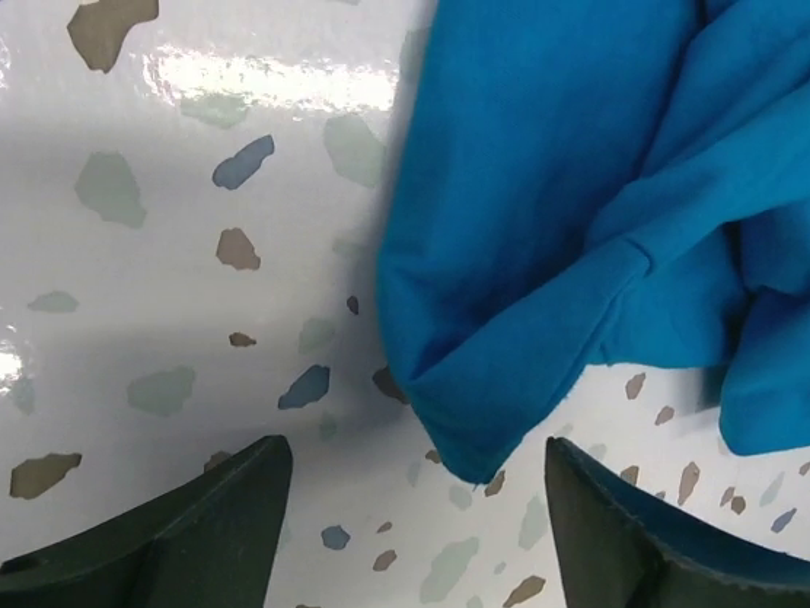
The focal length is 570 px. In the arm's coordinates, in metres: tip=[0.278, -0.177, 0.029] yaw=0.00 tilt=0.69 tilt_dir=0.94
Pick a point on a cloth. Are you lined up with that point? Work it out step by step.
Cloth: pixel (707, 219)
Going straight down, the gripper lands at: (387, 420)
Offset right in the picture ≈ 0.069 m
Offset up in the picture ≈ 0.058 m
Picture right, in the arm's axes = (cos(yaw), sin(yaw)) = (cos(0.00), sin(0.00)) = (1.000, 0.000)
Picture up, in the arm's axes = (-sin(yaw), cos(yaw)) = (0.000, 1.000)
Move = offset right × picture right + offset up × picture up = 0.069 × (1.000, 0.000) + 0.058 × (0.000, 1.000) = (0.069, 0.058) m
Goal = tip + move = (0.278, -0.177) + (0.069, 0.058) = (0.347, -0.119) m
Distance to move = √(0.069² + 0.058²) = 0.090 m
Lined up (within 0.02 m)? 0.090 ≥ 0.02, so no
